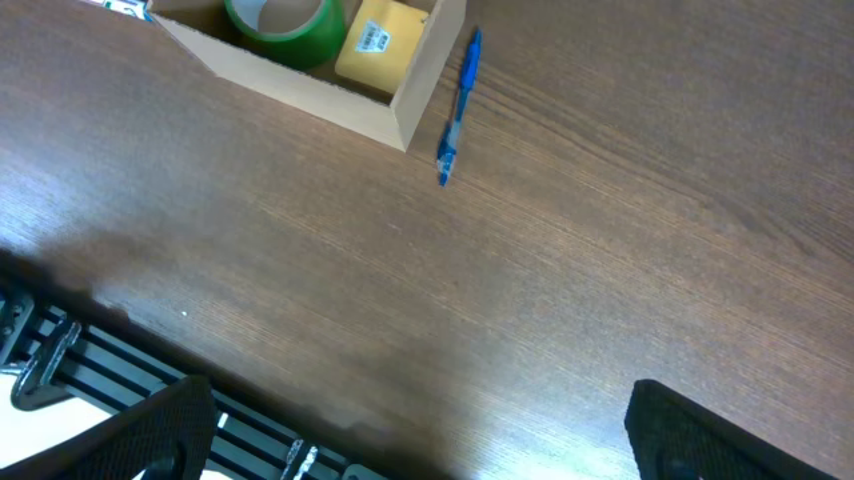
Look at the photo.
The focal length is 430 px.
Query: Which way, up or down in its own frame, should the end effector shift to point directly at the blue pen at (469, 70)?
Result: Up.
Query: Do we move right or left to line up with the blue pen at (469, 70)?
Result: Right.
